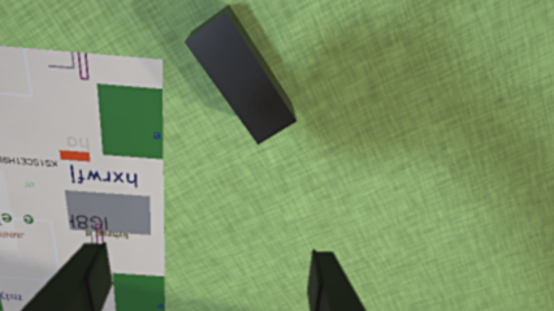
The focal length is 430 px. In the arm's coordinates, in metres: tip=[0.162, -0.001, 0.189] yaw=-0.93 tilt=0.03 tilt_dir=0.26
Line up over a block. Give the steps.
Block: pixel (241, 74)
Where the gripper would land: (230, 102)
Error right in the image ~ 0.005 m
Error up in the image ~ 0.016 m
Image right, in the arm's axes = (cos(yaw), sin(yaw)) = (cos(-0.93), sin(-0.93)) = (0.598, -0.802)
Image up, in the arm's axes = (-sin(yaw), cos(yaw)) = (0.802, 0.598)
Move = error right * image right + error up * image up = 0.005 * (0.598, -0.802) + 0.016 * (0.802, 0.598) = (0.016, 0.006) m
New position = tip + move = (0.162, -0.001) + (0.016, 0.006) = (0.178, 0.005) m
Distance to move = sqrt(0.016**2 + 0.006**2) = 0.017 m
Lined up before the move (within 0.02 m)? 0.017 < 0.02, so yes
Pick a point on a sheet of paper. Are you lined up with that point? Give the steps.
Sheet of paper: pixel (17, 180)
Where the gripper would land: (230, 102)
Error right in the image ~ -0.159 m
Error up in the image ~ -0.078 m
Image right, in the arm's axes = (cos(yaw), sin(yaw)) = (cos(-0.93), sin(-0.93)) = (0.598, -0.802)
Image up, in the arm's axes = (-sin(yaw), cos(yaw)) = (0.802, 0.598)
Move = error right * image right + error up * image up = -0.159 * (0.598, -0.802) + (-0.078) * (0.802, 0.598) = (-0.158, 0.081) m
New position = tip + move = (0.162, -0.001) + (-0.158, 0.081) = (0.004, 0.080) m
Distance to move = sqrt((-0.158)**2 + 0.081**2) = 0.178 m
Lined up (within 0.02 m)? 0.178 >= 0.02, so no
